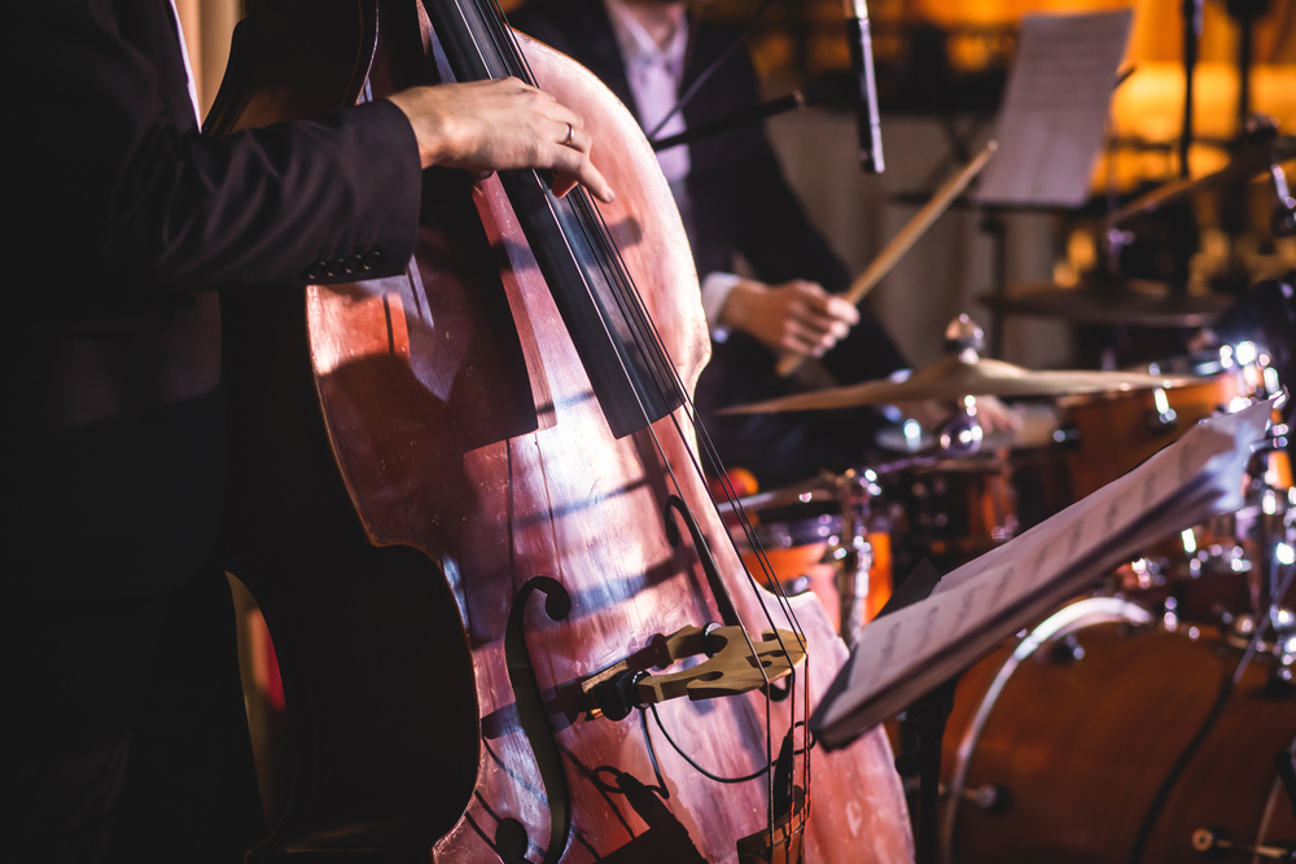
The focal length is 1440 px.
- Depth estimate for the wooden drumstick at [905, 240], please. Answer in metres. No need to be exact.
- Roughly 1.66 metres.
